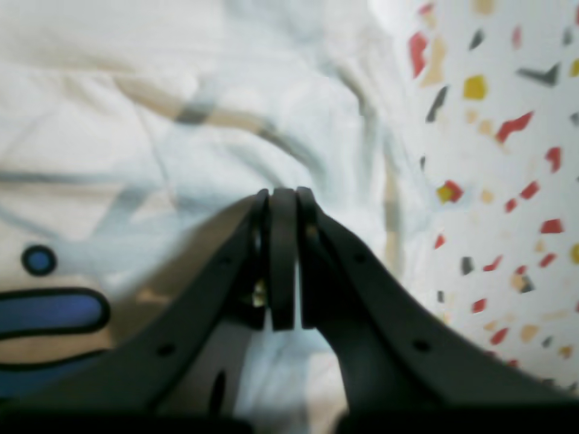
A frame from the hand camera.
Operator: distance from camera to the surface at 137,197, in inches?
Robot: ~4.3 in
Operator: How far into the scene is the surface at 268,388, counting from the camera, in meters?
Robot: ~0.138 m
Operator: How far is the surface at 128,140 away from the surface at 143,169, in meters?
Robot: ~0.010 m
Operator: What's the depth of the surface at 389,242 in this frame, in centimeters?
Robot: ~14.1 cm
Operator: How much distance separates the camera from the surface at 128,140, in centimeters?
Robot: ~10.6 cm
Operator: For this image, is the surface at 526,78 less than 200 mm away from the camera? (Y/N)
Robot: Y
